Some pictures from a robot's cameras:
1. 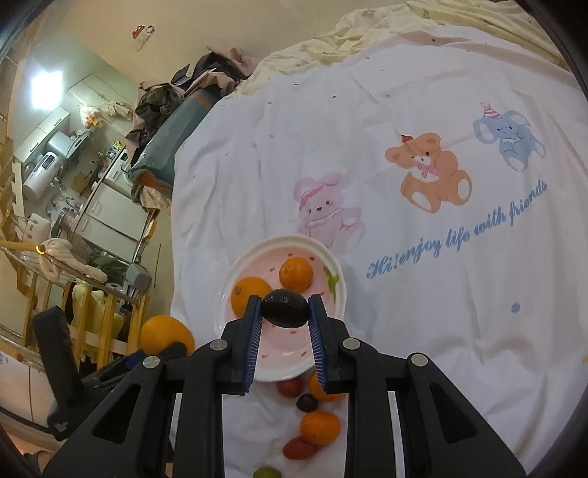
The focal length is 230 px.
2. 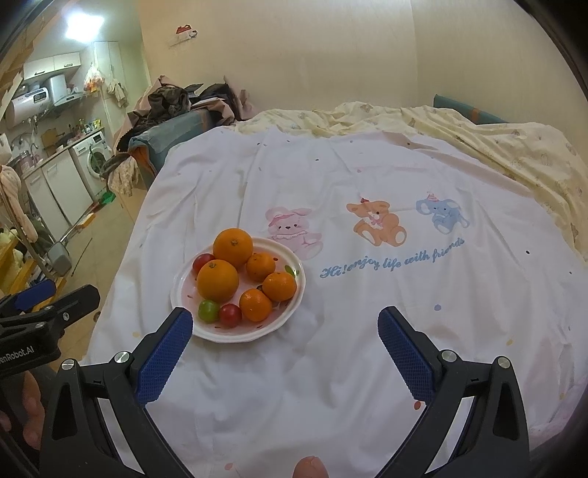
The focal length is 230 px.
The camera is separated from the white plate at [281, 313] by 279 millimeters.
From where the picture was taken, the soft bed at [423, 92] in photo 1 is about 282 millimeters away.
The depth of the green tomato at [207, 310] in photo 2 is 275 millimeters.
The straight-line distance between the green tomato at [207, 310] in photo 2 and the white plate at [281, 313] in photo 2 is 96 millimeters.
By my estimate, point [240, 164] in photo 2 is 631 millimeters from the camera.
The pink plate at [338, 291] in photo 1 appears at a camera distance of 245 millimeters.
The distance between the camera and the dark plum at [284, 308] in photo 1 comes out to 113 millimeters.
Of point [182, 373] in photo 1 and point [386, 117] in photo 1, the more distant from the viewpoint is point [386, 117] in photo 1.
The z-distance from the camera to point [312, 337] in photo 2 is 259 millimeters.
